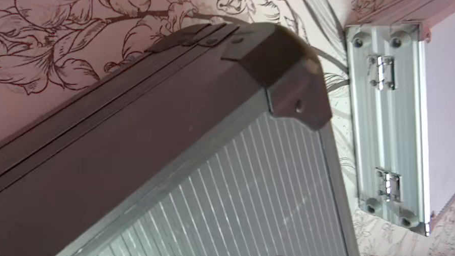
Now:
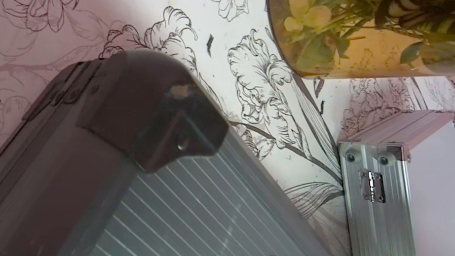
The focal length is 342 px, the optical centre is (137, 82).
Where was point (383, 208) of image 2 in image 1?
[393, 94]
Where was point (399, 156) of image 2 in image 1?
[416, 36]
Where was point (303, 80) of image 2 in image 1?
out of view
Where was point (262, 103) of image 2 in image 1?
out of view
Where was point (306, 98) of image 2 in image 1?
out of view
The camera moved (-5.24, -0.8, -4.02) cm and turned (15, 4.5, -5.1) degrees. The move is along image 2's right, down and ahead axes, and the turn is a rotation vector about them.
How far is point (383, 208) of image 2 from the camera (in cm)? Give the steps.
Same point in image 1: (393, 94)
Lens distortion: small, but non-square pixels can throw off triangulation
Estimated depth ≈ 37.1 cm
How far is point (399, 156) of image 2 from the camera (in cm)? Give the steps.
Same point in image 1: (416, 36)
Lens distortion: small
Without the rotation = (416, 36) rotated by (-15, -4.5, 5.1) degrees = (375, 149)
Disparity in x = 375 - 399 = -24 px
Pixels from centre = 375 - 137 = 238 px
Depth = (focal length · move right - pixels from centre · move ahead) / disparity = (342 · (-5.24) - 238 · (-4.02)) / (-24) = (-1792.08 - (-956.76)) / (-24) = -835.32 / (-24) = 34.8 cm
